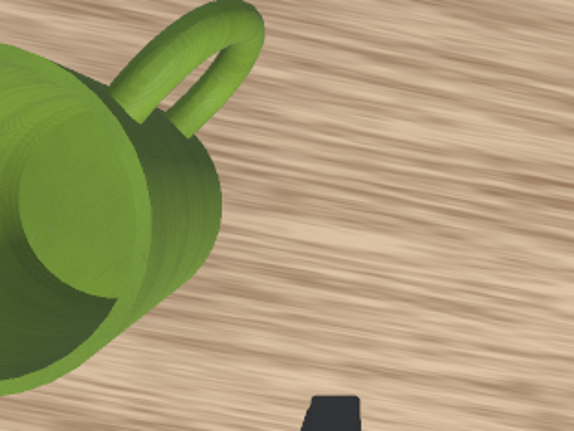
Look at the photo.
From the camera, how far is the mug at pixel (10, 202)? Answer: 252 mm
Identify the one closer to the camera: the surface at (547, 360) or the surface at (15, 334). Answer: The surface at (15, 334)
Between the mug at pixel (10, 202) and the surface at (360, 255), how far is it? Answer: 111 mm
